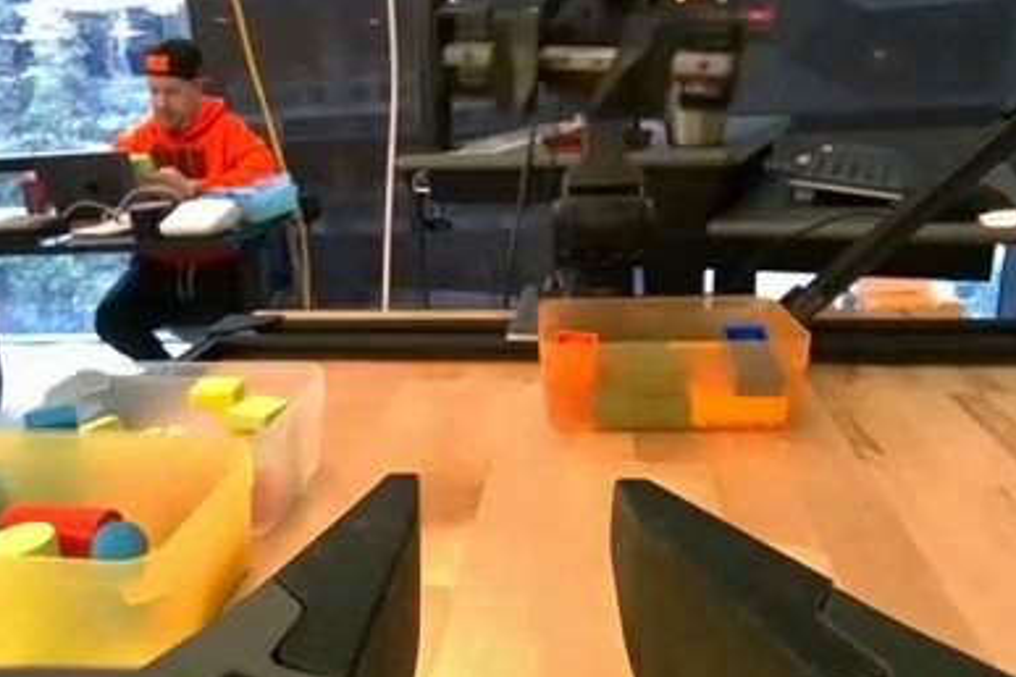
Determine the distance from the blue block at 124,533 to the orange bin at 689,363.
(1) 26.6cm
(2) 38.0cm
2
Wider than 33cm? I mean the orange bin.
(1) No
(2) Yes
1
